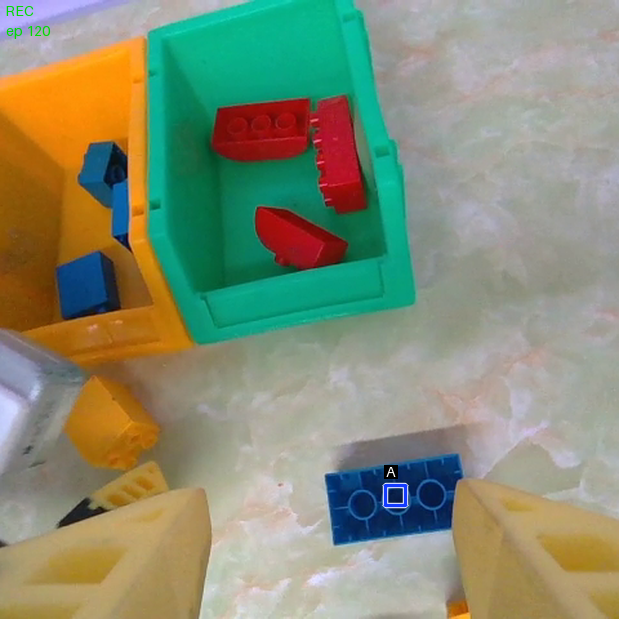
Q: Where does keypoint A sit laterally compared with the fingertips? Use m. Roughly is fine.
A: right by 0.03
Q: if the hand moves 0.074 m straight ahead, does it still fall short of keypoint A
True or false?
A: true
